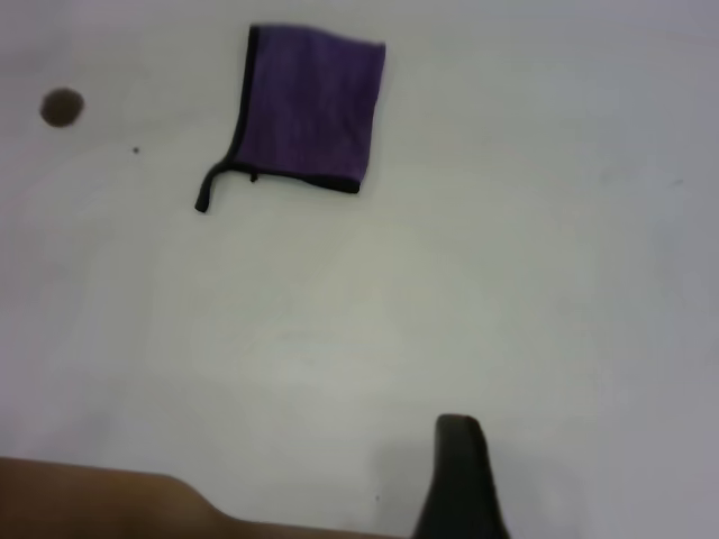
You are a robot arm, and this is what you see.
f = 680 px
Toward the purple rag: must the stain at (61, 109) shift left or right in the frame? Right
Does the stain measure wider than 0.7 in? Yes
